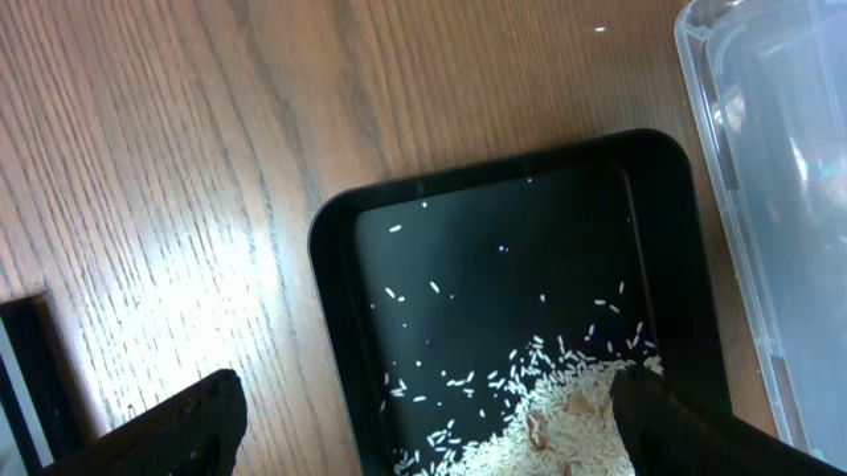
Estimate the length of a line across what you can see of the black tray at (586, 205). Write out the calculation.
True span: about 19.0 cm
Edges: (330, 335), (705, 266)
Span in pixels = sqrt((705 - 330)^2 + (335 - 266)^2) = 381 px
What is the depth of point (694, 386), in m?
0.237
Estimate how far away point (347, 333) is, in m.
0.225
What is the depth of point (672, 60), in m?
0.249
